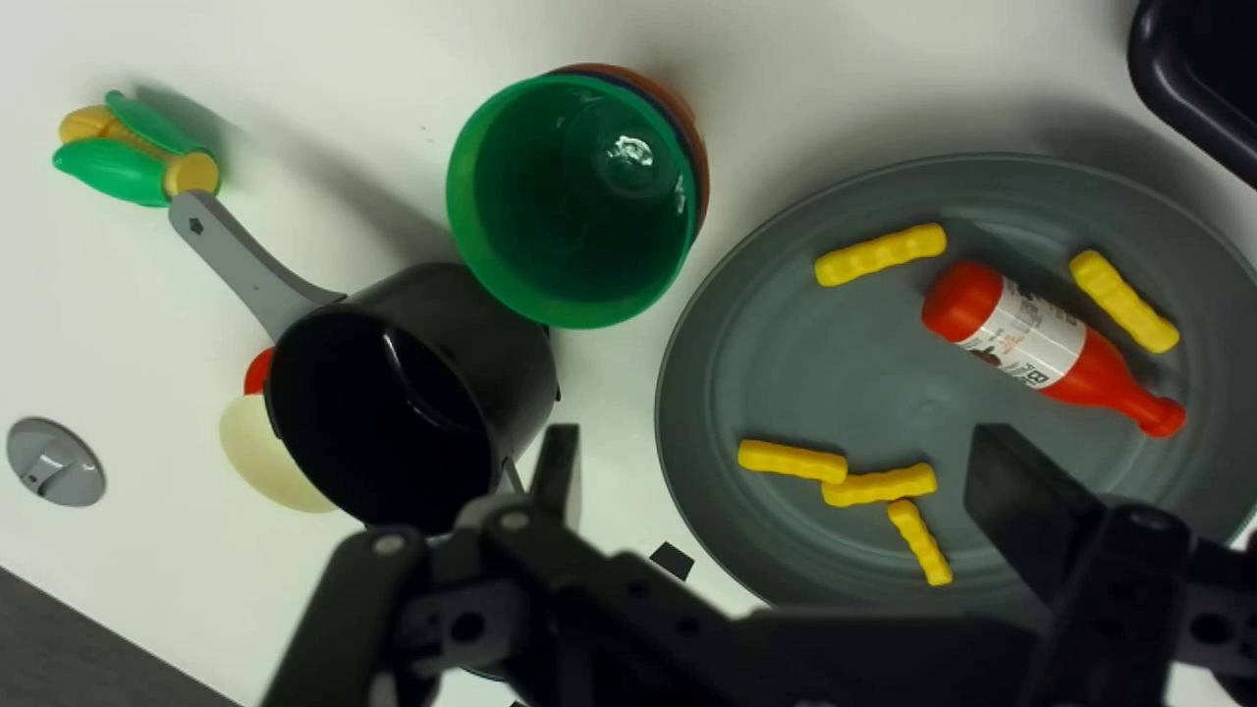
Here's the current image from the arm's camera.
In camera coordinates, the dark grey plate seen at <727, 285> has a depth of 0.311 m.
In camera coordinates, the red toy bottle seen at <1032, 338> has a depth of 0.280 m.
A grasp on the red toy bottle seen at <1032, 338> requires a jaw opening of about 0.032 m.
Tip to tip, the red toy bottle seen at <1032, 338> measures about 0.108 m.
